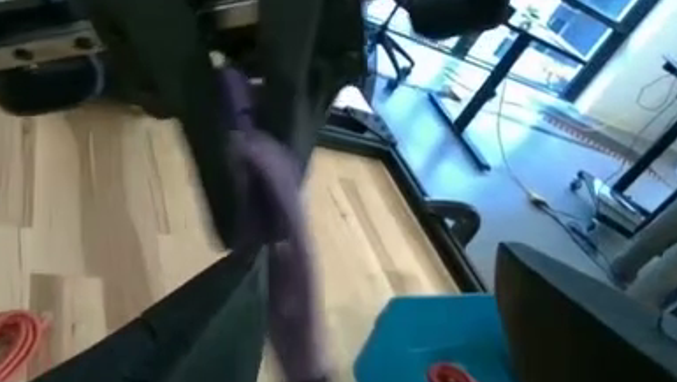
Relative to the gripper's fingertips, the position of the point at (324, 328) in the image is lower.
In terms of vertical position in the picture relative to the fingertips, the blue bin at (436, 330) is further down.
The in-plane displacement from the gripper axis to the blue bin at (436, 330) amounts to 2.9 in to the right and 9.4 in down.
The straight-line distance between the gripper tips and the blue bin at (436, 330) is 15.5 in.
